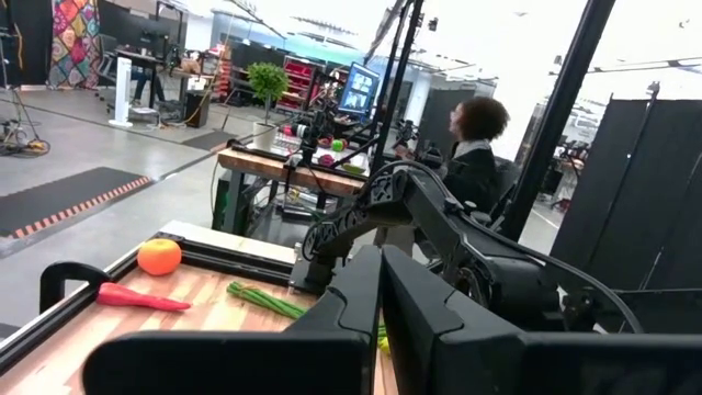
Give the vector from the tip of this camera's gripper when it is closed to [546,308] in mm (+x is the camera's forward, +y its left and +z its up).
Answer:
(167, -142, -66)

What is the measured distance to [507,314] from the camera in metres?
0.291

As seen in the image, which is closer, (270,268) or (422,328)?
(422,328)

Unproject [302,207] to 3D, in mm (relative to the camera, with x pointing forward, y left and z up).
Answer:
(2924, 419, -62)

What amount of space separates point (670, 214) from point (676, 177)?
0.242m

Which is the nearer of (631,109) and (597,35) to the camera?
(597,35)

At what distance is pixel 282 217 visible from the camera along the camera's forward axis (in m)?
2.838

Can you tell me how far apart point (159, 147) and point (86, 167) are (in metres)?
1.107

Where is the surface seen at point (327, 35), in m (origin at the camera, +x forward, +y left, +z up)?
(5.190, 0.379, 2.415)

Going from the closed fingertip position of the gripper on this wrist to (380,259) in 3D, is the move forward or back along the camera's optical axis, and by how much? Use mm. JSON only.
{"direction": "back", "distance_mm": 19}

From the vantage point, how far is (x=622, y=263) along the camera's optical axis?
2.514 meters

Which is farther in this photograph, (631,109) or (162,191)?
(162,191)

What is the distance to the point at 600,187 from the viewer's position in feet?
9.587

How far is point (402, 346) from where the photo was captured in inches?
3.08

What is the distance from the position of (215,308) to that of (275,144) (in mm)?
1457

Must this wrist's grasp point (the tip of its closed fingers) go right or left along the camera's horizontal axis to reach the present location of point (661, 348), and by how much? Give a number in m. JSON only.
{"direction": "right", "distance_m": 0.021}

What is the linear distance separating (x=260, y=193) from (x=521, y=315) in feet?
8.461

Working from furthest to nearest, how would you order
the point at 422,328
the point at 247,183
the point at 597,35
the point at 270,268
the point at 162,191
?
the point at 162,191
the point at 247,183
the point at 270,268
the point at 597,35
the point at 422,328

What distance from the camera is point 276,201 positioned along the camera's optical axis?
289.9 centimetres

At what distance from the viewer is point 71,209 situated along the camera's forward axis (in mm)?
2533

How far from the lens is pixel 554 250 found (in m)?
3.403

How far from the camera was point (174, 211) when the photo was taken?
2903 millimetres

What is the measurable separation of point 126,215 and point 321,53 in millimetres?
3714

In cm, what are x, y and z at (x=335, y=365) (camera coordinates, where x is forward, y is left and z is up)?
(3.4, 0.2, -1.6)

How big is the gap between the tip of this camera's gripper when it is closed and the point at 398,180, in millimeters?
453

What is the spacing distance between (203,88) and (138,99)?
950mm

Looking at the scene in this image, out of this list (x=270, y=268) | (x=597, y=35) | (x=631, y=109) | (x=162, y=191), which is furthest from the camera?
(x=162, y=191)
